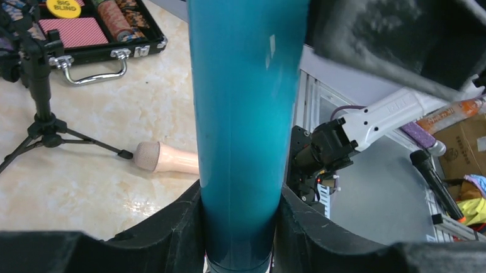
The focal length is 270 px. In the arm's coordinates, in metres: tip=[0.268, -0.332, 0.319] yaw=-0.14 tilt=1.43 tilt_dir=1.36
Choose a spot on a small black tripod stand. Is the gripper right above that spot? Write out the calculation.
Small black tripod stand: at (48, 126)
Spot straight below the gripper: (238, 186)
Gap right in the image ≈ -0.157 m
Gap up in the image ≈ 0.138 m
Image right, in the arm's axes = (cos(yaw), sin(yaw)) = (cos(-0.14), sin(-0.14)) = (0.990, -0.140)
Image up, in the arm's axes = (-sin(yaw), cos(yaw)) = (0.140, 0.990)
Move = gap right × image right + gap up × image up = -0.157 × (0.990, -0.140) + 0.138 × (0.140, 0.990) = (-0.136, 0.159) m
Target = tip + move = (0.268, -0.332) + (-0.136, 0.159) = (0.132, -0.173) m
Length of the move = √((-0.136)² + 0.159²) = 0.209 m
Lined up (within 0.02 m)? 0.209 ≥ 0.02, so no
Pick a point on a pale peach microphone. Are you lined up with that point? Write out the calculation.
Pale peach microphone: at (157, 157)
Spot straight below the gripper: (238, 186)
Gap right in the image ≈ -0.017 m
Gap up in the image ≈ 0.144 m
Image right, in the arm's axes = (cos(yaw), sin(yaw)) = (cos(-0.14), sin(-0.14)) = (0.990, -0.140)
Image up, in the arm's axes = (-sin(yaw), cos(yaw)) = (0.140, 0.990)
Move = gap right × image right + gap up × image up = -0.017 × (0.990, -0.140) + 0.144 × (0.140, 0.990) = (0.003, 0.145) m
Target = tip + move = (0.268, -0.332) + (0.003, 0.145) = (0.271, -0.187) m
Length of the move = √(0.003² + 0.145²) = 0.145 m
Lined up (within 0.02 m)? 0.145 ≥ 0.02, so no
